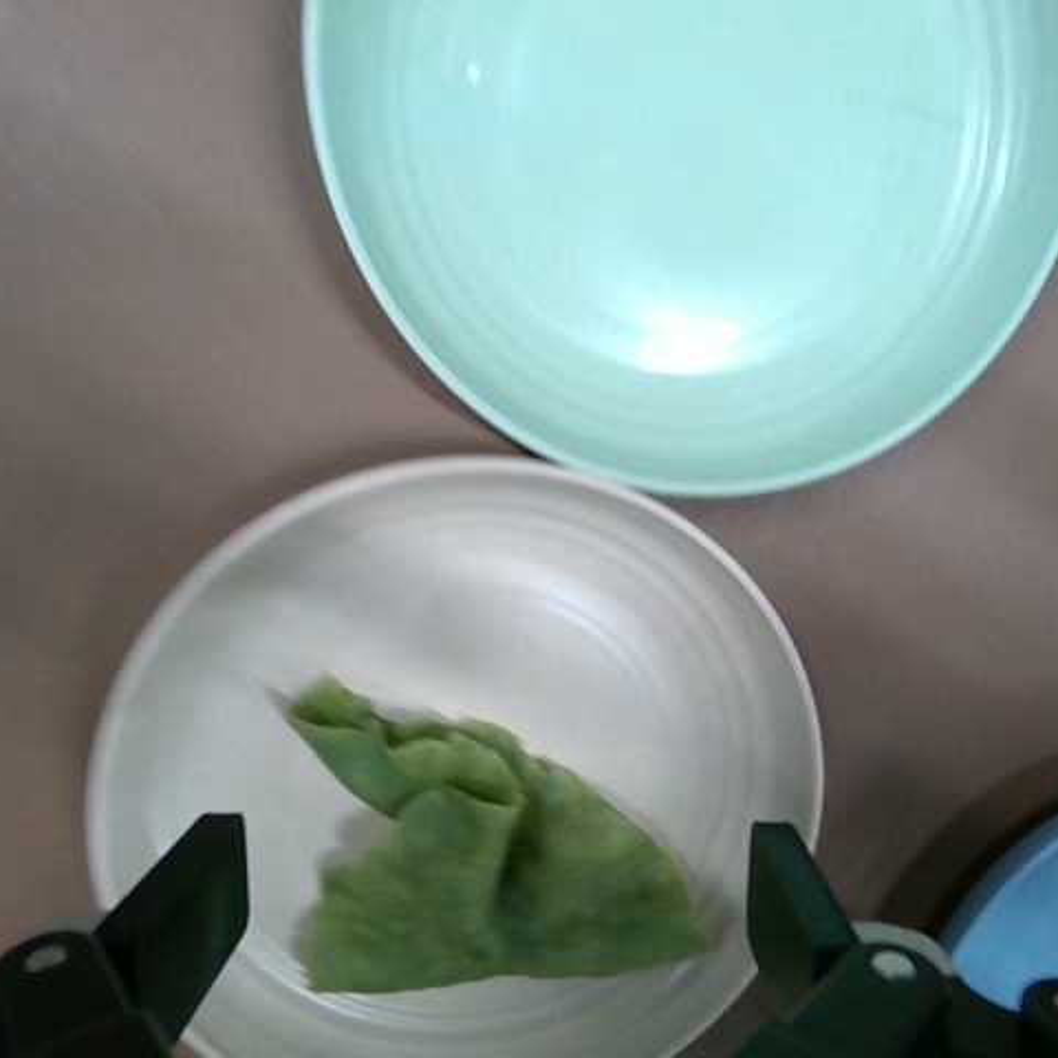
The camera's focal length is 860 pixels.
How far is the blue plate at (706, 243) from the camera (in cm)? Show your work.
Real size ≈ 18.2 cm
Edges: (351, 247), (1056, 247)
Size in the image = 1056 - 351 = 705 px
Distance = focal length * real size / size in the image = 860 * 18.2 / 705 = 22.2 cm
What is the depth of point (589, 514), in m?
0.229
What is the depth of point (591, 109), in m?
0.221
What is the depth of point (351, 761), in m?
0.237
